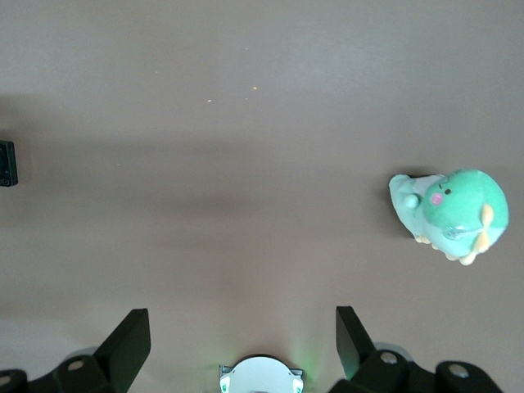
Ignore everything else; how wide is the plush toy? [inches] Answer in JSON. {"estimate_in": 6.3}
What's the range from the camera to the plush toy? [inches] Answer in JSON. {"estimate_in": 16.7}
